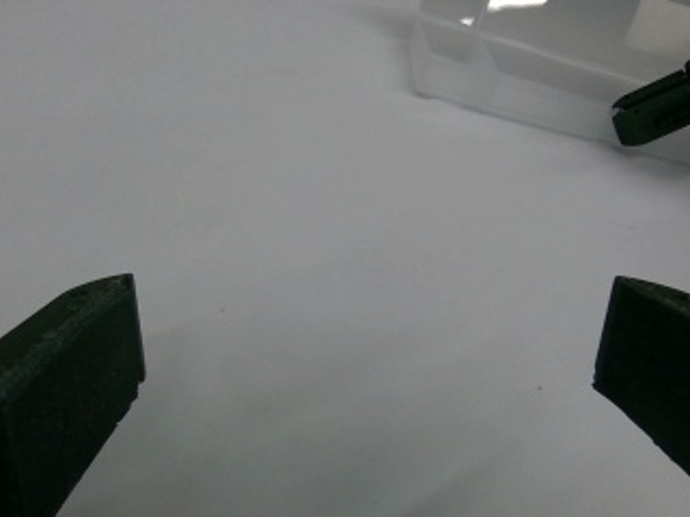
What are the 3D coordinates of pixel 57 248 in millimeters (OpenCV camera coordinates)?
(-93, -3, 147)

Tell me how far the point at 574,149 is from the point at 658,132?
46mm

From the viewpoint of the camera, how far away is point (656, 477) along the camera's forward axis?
0.489 feet

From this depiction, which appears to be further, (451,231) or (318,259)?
(451,231)

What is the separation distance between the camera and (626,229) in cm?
24.1

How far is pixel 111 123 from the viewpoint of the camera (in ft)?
0.64

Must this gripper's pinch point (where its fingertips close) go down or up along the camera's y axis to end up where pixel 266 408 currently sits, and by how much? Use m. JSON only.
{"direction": "down", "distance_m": 0.034}

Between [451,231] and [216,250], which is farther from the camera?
[451,231]

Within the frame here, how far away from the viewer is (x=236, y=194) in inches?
7.26

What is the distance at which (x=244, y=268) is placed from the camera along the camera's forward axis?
161mm

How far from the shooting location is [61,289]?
5.43 inches

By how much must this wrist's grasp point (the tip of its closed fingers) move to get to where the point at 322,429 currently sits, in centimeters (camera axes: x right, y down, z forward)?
(-1.2, 4.0, 1.7)

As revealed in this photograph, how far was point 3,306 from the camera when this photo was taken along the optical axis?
0.13m

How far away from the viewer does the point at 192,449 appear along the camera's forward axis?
0.12 m

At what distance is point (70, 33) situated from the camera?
0.23 metres

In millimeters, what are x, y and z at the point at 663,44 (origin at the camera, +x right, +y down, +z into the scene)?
(227, -153, 341)

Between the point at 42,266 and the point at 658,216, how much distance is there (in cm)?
29.0

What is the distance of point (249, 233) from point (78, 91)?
0.11m

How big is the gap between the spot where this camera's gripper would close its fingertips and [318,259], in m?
0.06

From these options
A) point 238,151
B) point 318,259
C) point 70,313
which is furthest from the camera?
point 238,151

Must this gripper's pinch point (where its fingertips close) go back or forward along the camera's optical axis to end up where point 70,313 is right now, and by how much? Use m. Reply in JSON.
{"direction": "back", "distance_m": 0.044}

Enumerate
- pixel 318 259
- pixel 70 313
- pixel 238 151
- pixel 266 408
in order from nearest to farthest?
pixel 70 313, pixel 266 408, pixel 318 259, pixel 238 151

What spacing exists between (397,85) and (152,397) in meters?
0.23

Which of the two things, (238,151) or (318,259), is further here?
(238,151)

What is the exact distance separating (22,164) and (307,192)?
0.11 metres

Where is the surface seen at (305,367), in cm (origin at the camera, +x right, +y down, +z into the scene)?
(-1.2, 3.3, 14.2)
